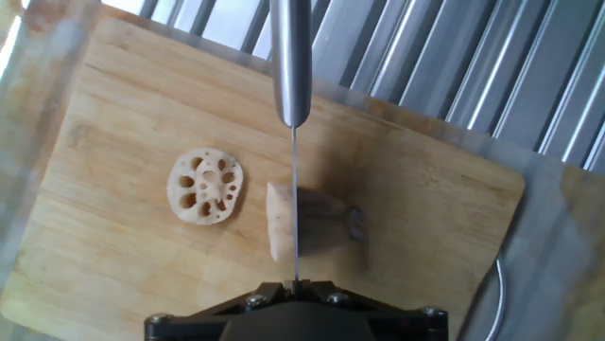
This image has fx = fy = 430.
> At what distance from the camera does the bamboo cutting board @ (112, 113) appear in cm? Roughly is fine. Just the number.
31
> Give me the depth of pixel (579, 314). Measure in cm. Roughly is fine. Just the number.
34
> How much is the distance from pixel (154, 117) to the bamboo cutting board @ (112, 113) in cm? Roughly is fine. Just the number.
3
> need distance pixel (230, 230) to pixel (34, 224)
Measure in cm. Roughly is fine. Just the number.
14
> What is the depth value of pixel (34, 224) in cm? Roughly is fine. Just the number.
31
